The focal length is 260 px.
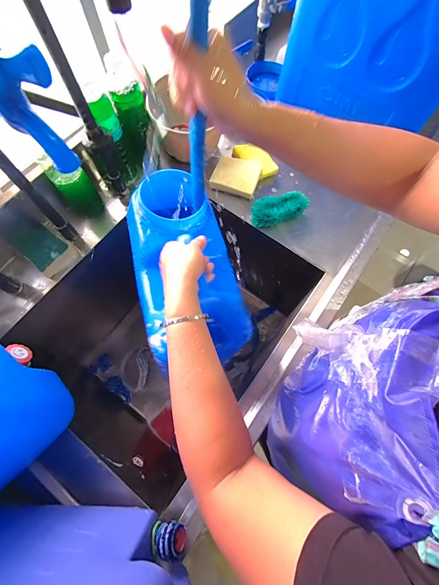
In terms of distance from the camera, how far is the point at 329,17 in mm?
450

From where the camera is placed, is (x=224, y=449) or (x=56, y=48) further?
(x=56, y=48)

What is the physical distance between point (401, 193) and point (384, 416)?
248 mm

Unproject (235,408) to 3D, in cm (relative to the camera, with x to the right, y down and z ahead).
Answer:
(1.8, 12.9, 29.4)

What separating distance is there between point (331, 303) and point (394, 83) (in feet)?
1.34

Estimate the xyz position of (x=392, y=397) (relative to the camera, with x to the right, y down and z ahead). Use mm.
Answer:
(123, 75, 188)

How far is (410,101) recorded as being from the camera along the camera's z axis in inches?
19.11

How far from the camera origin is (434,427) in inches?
6.45

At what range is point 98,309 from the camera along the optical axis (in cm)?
86.1

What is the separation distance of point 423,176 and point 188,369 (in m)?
0.33

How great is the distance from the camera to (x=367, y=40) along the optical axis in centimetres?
43.8

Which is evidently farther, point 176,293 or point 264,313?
point 264,313

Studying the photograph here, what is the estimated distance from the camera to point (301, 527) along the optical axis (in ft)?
0.61

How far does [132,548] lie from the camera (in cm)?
30.1

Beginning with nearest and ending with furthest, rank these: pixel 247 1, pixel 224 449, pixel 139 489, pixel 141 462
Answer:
pixel 224 449
pixel 139 489
pixel 141 462
pixel 247 1

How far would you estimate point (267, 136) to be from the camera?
300mm

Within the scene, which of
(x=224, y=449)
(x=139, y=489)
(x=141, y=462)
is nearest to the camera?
(x=224, y=449)

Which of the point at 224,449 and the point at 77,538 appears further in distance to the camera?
the point at 77,538

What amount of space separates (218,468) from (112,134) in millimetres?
574

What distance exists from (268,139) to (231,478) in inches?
14.04

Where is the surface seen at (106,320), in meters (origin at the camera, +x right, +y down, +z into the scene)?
(-0.373, 0.091, 0.866)

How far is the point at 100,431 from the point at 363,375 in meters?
0.71

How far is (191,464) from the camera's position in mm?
256
